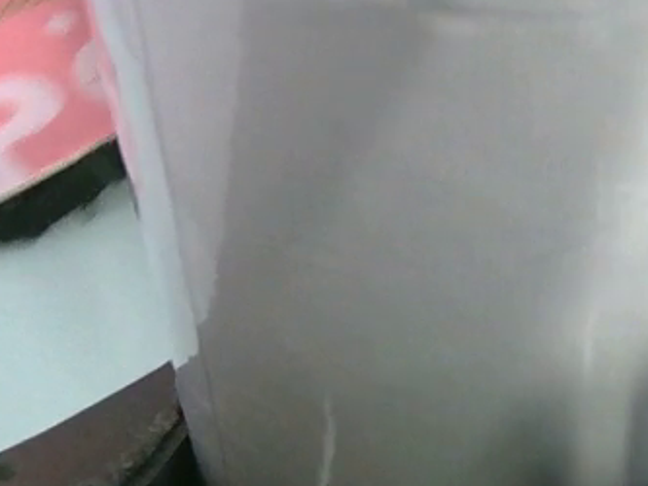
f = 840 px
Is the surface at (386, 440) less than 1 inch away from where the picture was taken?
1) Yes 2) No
2)
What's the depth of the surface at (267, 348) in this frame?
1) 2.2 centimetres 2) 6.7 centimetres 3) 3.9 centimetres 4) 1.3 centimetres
2)
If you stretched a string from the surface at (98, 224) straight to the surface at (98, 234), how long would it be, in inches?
0.3 inches.
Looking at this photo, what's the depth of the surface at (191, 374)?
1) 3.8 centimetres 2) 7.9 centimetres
2)
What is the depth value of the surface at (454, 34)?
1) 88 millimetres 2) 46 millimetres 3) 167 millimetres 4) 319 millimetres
2)
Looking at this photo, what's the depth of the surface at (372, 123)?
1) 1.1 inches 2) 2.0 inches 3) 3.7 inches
2)
